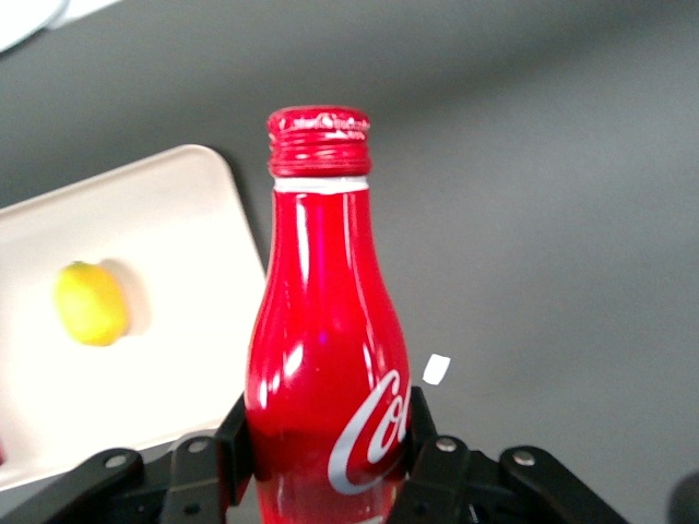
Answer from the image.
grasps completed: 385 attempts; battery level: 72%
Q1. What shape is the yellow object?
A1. Roughly oval

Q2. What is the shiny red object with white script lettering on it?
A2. A Coca-Cola bottle

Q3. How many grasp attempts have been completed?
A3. 385 grasp attempts have been completed.

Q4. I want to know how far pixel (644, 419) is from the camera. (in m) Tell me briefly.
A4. The depth of pixel (644, 419) is 0.40 m.

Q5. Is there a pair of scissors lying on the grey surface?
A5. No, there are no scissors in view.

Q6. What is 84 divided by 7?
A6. 84 divided by 7 is 12.

